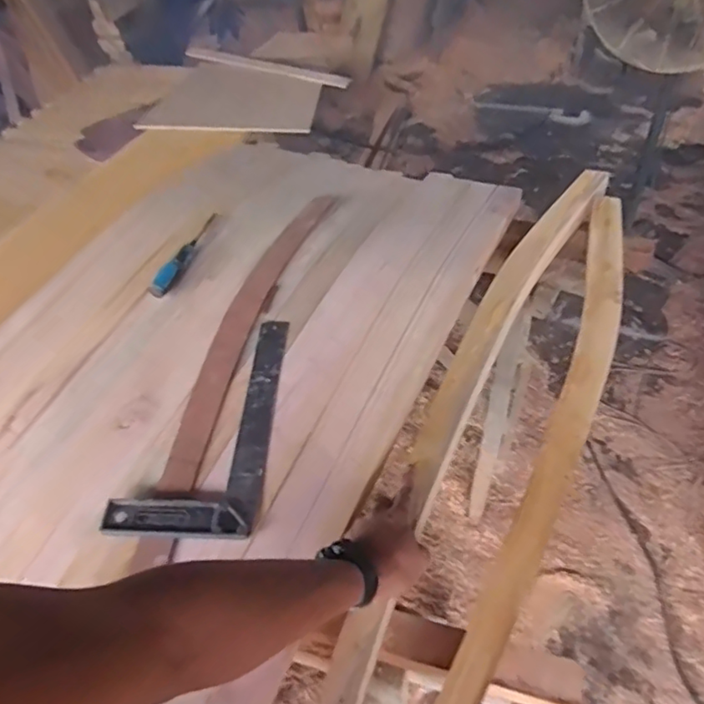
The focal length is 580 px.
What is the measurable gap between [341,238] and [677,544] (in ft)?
4.253

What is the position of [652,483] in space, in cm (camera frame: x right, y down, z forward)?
(91.9, 40.3, 171.7)

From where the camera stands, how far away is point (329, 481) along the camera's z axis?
0.733 metres

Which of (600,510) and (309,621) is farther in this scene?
(600,510)

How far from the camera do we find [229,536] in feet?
2.257

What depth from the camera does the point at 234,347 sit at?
90.2 cm

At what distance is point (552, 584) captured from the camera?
1.548 meters

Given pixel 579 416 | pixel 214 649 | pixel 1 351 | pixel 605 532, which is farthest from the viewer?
pixel 605 532

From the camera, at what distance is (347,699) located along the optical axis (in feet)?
1.837

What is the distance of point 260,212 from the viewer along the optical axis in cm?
118.1

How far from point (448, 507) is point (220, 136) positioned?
122.3cm

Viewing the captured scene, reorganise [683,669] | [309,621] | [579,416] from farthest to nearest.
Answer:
[683,669]
[579,416]
[309,621]

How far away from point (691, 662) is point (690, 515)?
0.417 m

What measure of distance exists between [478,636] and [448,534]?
1.156m

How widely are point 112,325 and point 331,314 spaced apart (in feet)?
1.227

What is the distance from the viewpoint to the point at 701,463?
1738 mm

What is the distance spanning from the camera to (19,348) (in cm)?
96.2

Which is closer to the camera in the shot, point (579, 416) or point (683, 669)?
point (579, 416)

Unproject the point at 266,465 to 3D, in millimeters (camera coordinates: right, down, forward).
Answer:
(-112, 150, 754)

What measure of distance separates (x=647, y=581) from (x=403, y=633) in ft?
3.914

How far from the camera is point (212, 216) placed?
1156mm

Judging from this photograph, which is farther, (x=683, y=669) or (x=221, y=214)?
(x=683, y=669)

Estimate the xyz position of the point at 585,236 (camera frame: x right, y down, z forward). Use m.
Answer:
(0.469, -0.229, 1.161)
